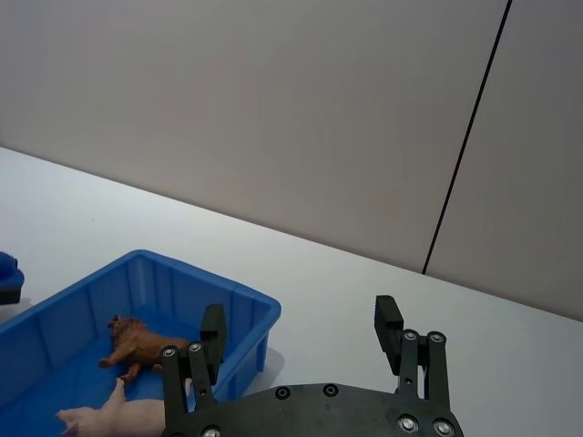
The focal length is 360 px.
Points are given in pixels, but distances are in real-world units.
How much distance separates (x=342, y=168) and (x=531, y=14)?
0.28 meters

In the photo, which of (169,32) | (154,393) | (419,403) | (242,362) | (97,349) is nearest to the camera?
(419,403)

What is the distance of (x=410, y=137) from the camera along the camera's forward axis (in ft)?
1.56

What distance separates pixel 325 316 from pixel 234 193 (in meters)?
0.28

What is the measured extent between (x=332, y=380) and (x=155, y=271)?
21.2cm

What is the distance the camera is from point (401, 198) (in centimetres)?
51.3

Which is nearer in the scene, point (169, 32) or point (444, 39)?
point (444, 39)

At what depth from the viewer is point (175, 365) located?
0.454 feet

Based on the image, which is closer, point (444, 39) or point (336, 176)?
point (444, 39)

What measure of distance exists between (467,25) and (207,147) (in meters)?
0.41

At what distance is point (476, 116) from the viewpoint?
0.44 meters

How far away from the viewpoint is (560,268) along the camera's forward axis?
0.46 m

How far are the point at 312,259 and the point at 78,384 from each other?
0.33 meters

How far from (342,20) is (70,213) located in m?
0.51

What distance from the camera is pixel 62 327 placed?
31.4 cm

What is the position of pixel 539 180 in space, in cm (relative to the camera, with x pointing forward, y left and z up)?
(43.3, -30.4, 4.7)

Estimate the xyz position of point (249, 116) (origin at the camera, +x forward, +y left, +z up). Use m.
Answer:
(0.557, 0.063, 0.159)

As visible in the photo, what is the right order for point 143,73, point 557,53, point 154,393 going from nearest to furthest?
point 154,393 → point 557,53 → point 143,73

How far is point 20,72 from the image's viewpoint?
0.71 meters

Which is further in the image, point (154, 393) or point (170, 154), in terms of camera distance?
point (170, 154)

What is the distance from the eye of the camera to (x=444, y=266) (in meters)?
0.52

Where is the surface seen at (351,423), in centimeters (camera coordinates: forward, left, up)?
(10.5, -1.8, -6.1)

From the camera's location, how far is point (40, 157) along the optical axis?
788 mm
